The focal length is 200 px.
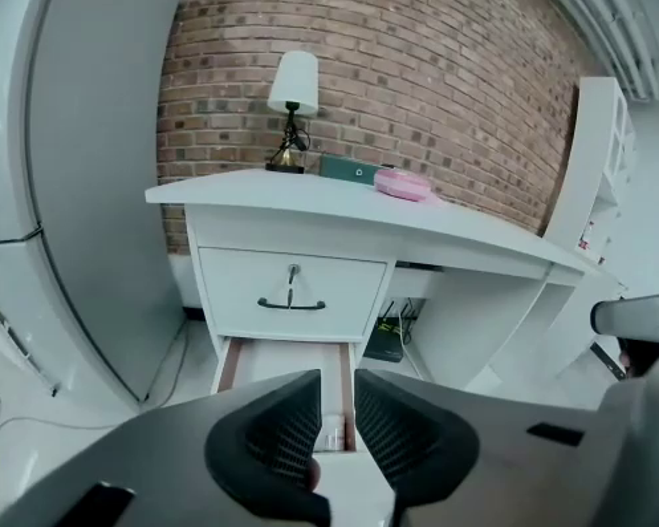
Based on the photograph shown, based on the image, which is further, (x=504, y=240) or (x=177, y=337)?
(x=177, y=337)

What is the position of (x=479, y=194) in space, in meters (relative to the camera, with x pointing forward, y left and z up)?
(0.916, -0.819, 0.390)

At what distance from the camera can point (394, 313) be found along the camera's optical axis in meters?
1.06

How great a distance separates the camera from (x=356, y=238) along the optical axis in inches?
12.26

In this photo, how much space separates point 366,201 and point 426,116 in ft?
2.60

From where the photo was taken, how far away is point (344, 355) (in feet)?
1.69

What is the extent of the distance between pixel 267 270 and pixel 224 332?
0.619 ft

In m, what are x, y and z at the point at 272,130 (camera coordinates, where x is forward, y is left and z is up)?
(0.703, 0.227, 0.525)

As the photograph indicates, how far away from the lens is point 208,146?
0.69 metres

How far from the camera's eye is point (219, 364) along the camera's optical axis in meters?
0.40

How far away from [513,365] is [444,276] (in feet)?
1.97

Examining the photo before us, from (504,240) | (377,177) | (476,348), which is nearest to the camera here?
(504,240)

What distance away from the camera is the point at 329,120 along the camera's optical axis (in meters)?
0.71

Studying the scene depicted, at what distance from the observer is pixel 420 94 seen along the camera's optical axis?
26.63 inches

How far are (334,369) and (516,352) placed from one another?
0.94 metres

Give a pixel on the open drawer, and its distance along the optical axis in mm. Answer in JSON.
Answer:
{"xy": [259, 368], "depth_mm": 499}

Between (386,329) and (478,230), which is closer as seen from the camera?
(478,230)

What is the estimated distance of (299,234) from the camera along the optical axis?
301mm
